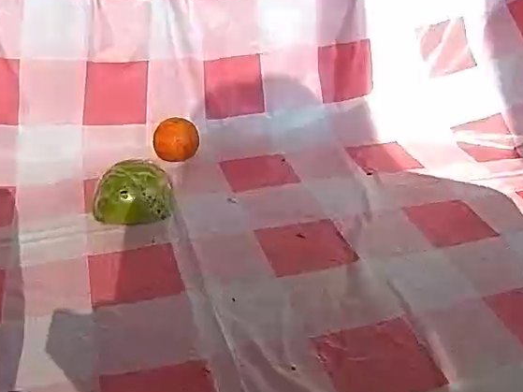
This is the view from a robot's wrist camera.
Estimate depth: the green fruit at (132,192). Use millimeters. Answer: The depth is 390mm.
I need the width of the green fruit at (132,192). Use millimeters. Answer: Around 55mm, I'd say.
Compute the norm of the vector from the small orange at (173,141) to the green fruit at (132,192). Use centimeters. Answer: That's roughly 9.3cm.
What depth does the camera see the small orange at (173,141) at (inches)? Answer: I'd say 18.4in.
